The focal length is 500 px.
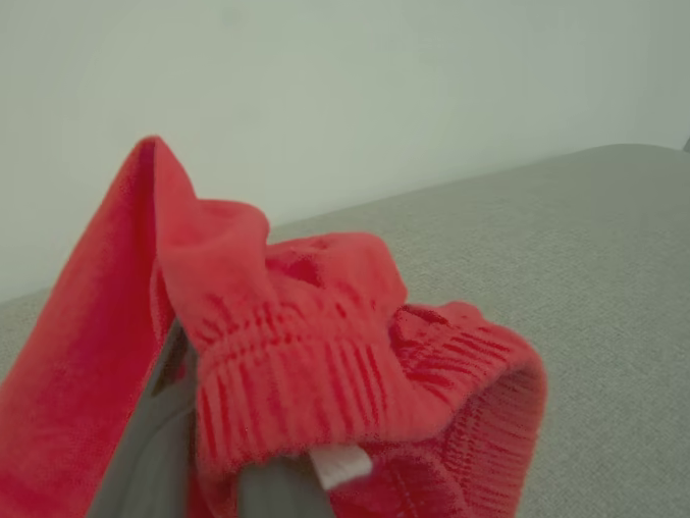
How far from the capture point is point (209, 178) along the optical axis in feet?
1.309

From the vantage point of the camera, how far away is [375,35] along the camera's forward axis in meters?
0.422

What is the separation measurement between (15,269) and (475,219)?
1.183ft

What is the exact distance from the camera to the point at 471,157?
56.0cm

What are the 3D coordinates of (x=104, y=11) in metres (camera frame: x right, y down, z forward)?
(-0.147, -0.154, 0.296)

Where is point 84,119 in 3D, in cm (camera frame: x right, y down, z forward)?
(-17.5, -9.6, 31.7)

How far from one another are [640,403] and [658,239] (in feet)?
0.734

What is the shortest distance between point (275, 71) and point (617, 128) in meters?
0.497

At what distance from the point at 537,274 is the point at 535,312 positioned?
47mm

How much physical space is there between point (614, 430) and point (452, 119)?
33.8cm

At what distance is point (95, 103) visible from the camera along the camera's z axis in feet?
1.043

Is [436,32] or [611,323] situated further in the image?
[436,32]

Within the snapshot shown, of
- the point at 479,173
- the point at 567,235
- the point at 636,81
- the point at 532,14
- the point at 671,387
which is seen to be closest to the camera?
the point at 671,387

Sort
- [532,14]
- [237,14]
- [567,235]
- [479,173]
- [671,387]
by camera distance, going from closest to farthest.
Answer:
1. [671,387]
2. [237,14]
3. [567,235]
4. [532,14]
5. [479,173]

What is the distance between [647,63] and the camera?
661 mm

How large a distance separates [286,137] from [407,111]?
4.77 inches

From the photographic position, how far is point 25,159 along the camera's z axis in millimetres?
304

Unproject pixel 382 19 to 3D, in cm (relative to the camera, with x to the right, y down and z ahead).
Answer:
(2.7, -18.6, 42.0)

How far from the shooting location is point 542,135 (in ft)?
1.978

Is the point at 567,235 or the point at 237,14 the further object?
the point at 567,235

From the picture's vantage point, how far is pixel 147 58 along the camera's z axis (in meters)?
0.325

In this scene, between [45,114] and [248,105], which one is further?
[248,105]

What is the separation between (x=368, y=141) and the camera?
475 millimetres
